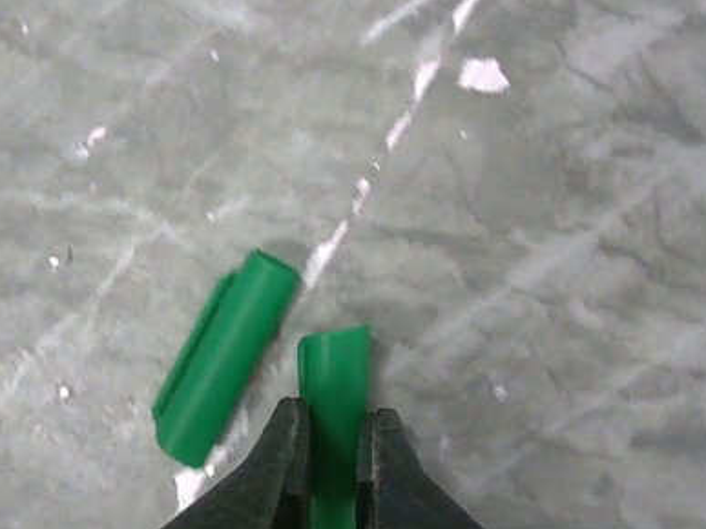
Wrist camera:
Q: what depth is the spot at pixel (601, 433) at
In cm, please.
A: 15
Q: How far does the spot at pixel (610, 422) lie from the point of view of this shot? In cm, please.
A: 15
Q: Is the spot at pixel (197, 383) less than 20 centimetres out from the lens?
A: Yes.
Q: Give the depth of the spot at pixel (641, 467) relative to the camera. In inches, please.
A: 6
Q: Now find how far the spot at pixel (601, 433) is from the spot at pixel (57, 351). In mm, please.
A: 109
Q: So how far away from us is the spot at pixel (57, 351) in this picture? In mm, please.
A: 157
